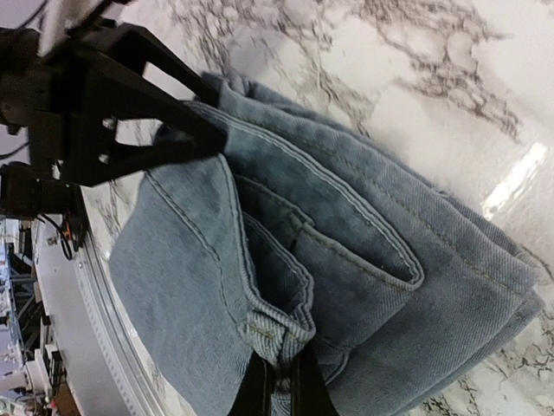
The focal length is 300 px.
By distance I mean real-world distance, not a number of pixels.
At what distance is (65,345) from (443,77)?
2.622 feet

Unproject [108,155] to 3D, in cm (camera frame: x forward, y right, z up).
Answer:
(14.1, -8.6, 2.7)

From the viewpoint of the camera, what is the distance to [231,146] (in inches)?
6.45

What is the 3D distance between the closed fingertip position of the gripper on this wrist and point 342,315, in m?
0.048

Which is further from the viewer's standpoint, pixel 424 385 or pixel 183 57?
pixel 183 57

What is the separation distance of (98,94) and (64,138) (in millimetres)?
30

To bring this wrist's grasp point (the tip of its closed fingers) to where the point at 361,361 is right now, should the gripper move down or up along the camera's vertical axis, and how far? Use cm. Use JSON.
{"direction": "down", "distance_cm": 2.4}

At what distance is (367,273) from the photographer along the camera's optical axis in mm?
127

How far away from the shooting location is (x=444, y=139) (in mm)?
127

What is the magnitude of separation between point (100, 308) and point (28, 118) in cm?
34.5

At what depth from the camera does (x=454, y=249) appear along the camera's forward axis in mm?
109

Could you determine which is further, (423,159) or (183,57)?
(183,57)

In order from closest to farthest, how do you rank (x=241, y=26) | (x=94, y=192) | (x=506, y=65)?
(x=506, y=65)
(x=241, y=26)
(x=94, y=192)

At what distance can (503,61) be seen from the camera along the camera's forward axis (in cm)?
10.6

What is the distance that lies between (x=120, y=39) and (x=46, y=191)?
39.1 cm

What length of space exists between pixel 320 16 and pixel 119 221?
299 mm

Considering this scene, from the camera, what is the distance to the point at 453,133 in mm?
124

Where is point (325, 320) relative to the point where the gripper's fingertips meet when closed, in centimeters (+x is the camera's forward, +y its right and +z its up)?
(3.8, 2.5, -0.2)

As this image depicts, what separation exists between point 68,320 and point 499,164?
2.270 ft

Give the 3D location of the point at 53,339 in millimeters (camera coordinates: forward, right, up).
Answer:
(625, -608, -372)

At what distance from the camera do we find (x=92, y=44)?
0.115 m

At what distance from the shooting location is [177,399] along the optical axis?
0.250 metres

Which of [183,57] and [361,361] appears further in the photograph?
[183,57]

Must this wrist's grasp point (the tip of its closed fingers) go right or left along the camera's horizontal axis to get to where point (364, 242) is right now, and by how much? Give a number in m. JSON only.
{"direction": "right", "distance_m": 0.042}

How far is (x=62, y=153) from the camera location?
0.409 feet

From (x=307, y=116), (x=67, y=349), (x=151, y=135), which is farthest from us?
(x=67, y=349)

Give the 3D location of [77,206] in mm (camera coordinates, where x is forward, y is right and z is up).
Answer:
(413, -310, -1)
